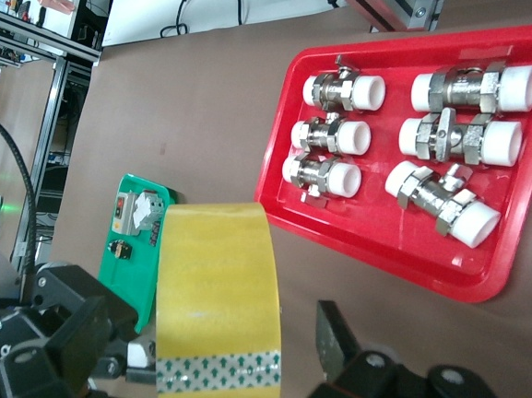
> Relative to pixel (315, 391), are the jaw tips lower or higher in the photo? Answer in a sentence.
In the photo, the jaw tips appear higher than pixel (315, 391).
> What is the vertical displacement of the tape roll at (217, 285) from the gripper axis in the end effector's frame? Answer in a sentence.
The up/down move of the end effector in its own frame that lines it up with the tape roll at (217, 285) is 20 mm up.
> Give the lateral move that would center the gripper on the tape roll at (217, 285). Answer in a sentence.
The side-to-side move that centers the gripper on the tape roll at (217, 285) is 2 mm right.
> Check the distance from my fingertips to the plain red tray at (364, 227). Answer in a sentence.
The separation between the fingertips and the plain red tray at (364, 227) measures 317 mm.
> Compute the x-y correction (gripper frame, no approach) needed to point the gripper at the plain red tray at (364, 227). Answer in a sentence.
To line the gripper up with the plain red tray at (364, 227) in its own frame, it should move 166 mm right and 31 mm down.
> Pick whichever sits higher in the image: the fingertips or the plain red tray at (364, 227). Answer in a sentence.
The plain red tray at (364, 227) is higher in the image.
